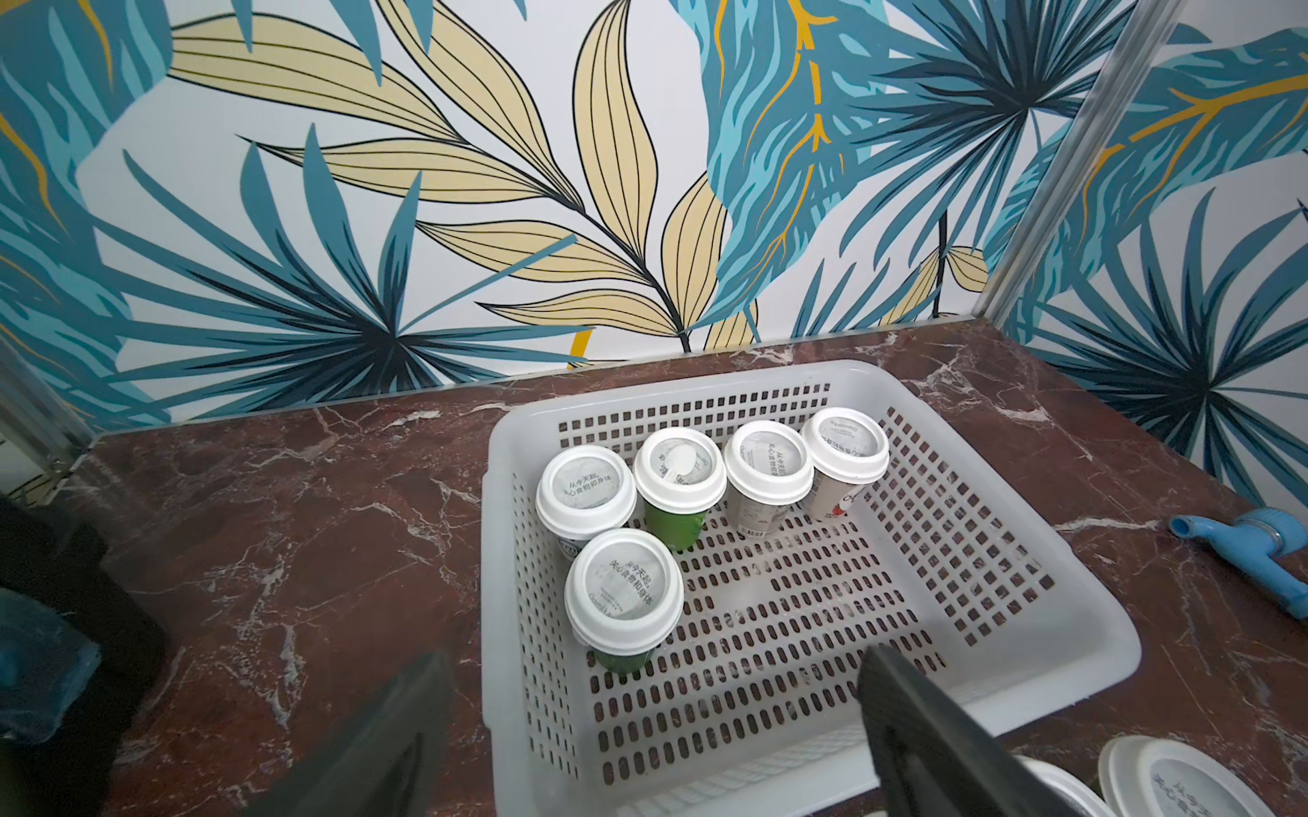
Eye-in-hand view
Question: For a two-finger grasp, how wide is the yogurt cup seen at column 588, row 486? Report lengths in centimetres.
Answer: around 6.9 centimetres

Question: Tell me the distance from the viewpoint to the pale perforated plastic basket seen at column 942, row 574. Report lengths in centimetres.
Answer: around 35.8 centimetres

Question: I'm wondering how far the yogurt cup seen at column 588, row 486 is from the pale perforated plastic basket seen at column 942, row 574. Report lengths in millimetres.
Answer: around 283 millimetres

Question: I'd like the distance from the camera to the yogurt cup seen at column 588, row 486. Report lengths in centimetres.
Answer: around 33.7 centimetres

